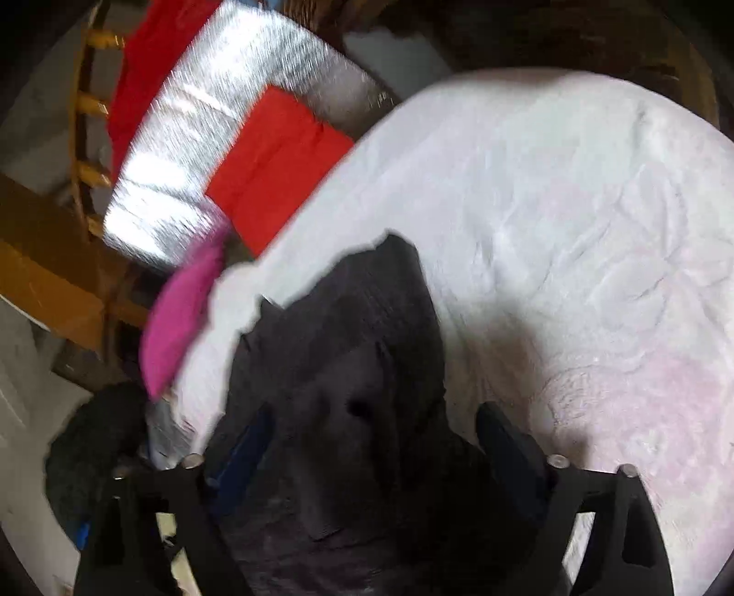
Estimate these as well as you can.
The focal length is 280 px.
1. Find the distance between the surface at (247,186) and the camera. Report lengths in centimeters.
Maybe 62.6 cm.
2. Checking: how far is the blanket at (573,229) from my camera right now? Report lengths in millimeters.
Its depth is about 134 mm.
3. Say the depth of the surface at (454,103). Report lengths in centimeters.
28.4 cm or so.
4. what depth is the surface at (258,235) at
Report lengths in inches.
Roughly 25.3 in.
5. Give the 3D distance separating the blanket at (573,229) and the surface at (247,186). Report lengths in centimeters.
73.1 cm
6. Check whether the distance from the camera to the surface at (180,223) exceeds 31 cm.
Yep.
